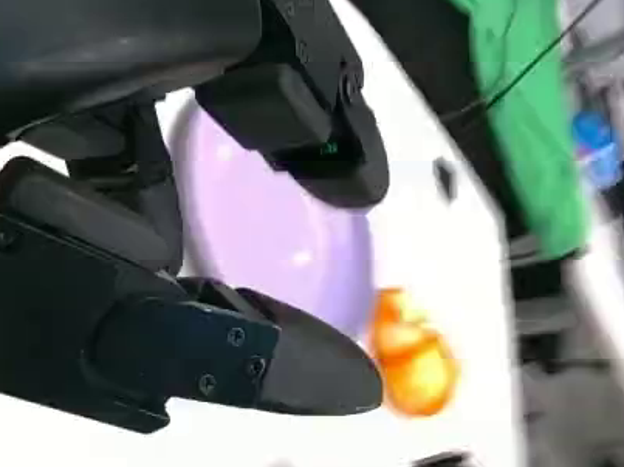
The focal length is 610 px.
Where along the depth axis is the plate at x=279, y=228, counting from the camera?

0.421 meters

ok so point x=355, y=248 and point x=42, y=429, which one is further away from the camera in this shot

point x=355, y=248

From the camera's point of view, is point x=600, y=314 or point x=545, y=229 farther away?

point x=600, y=314

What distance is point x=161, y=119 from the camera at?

0.351 meters

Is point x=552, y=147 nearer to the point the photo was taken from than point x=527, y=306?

yep

